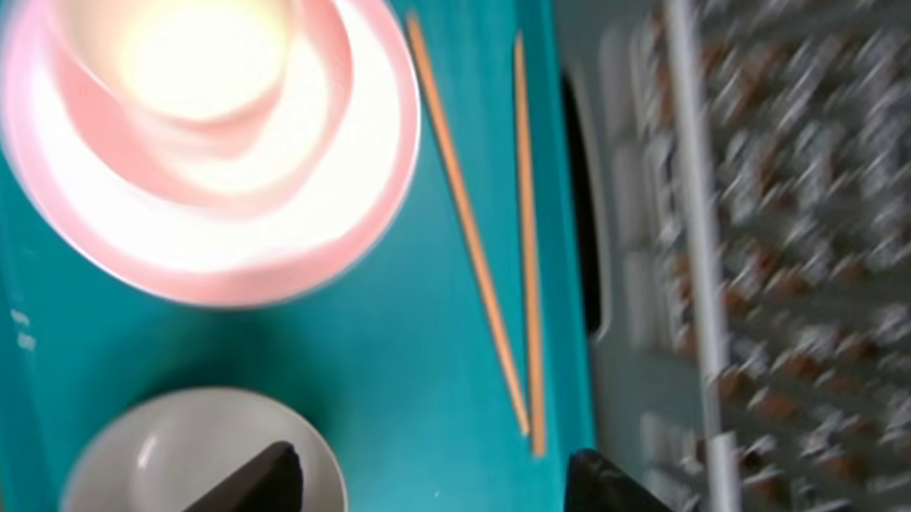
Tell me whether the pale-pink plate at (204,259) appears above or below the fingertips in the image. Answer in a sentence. In the image, the pale-pink plate at (204,259) is above the fingertips.
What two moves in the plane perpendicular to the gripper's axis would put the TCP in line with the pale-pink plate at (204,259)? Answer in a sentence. To center the pale-pink plate at (204,259) on the tool axis, the gripper moves 0.115 m to the left and 0.029 m down.
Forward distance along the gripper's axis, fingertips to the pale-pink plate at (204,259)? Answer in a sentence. To be level with the pale-pink plate at (204,259), the gripper must still advance 0.166 m.
